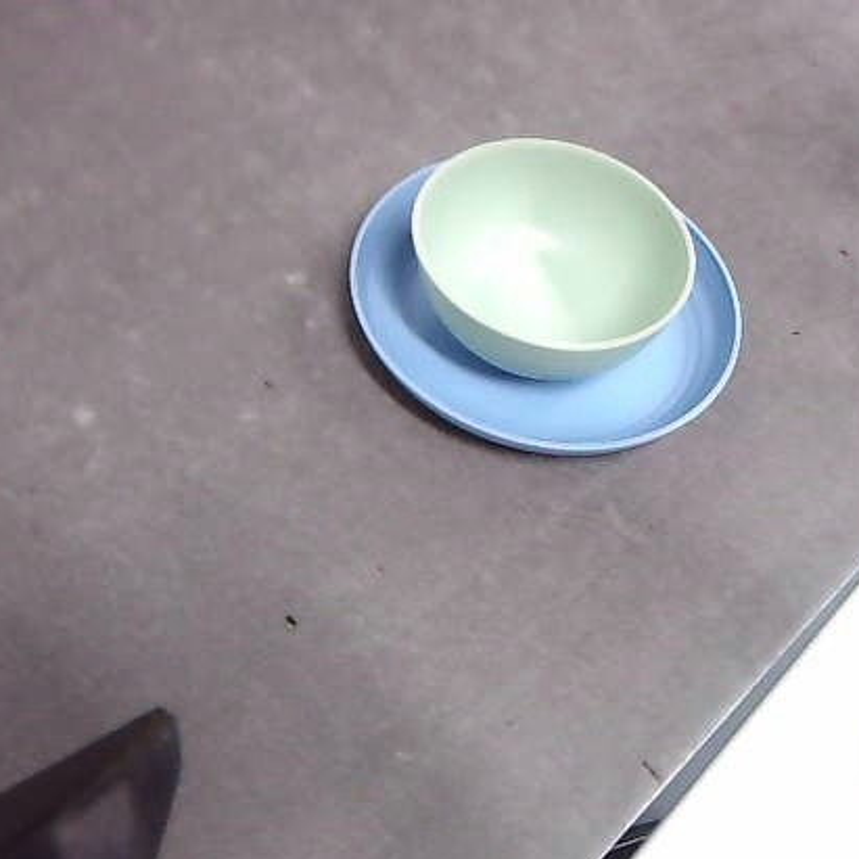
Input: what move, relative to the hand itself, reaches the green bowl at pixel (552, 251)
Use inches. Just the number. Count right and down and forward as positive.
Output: [+0.3, -0.7, +16.7]
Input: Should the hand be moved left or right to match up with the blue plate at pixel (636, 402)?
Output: right
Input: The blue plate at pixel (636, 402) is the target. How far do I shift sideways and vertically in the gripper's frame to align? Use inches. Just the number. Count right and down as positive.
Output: [+2.0, +1.9]
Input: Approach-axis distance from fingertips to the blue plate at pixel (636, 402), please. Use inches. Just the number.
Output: 14.1
